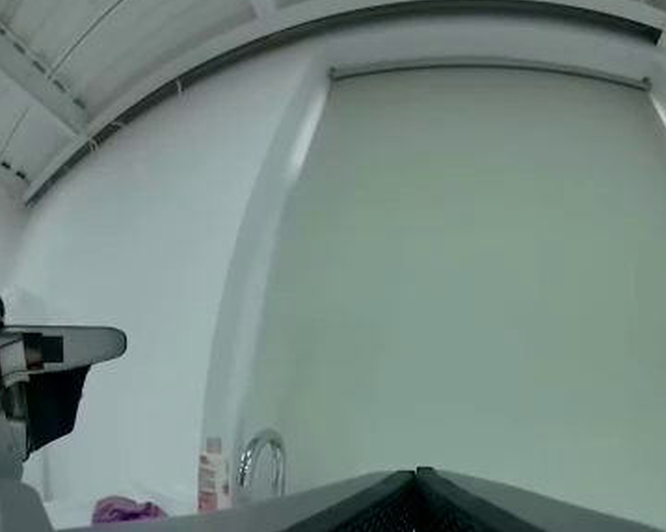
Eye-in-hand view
Q: Give me the depth of pixel column 412, row 350. [cm] Format: JSON
A: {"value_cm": 63.9}
Q: So how far is pixel column 248, row 201 from pixel column 412, row 350, in cm? Format: JSON
A: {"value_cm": 61.9}
Q: Guess how far pixel column 315, row 449 is from the lens. [cm] Format: JSON
A: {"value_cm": 61.9}
Q: Depth of pixel column 653, row 425 from the viewer, in cm? Format: JSON
A: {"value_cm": 31.1}
Q: For this photo, is pixel column 186, row 252 or pixel column 585, row 222 closer to the camera? Format: JSON
A: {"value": "pixel column 585, row 222"}
Q: How much distance separates the camera from pixel column 359, row 118, in cm? Format: JSON
A: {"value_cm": 112.3}
Q: Is the camera more than 100 cm away from pixel column 248, row 201? Format: JSON
A: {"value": false}
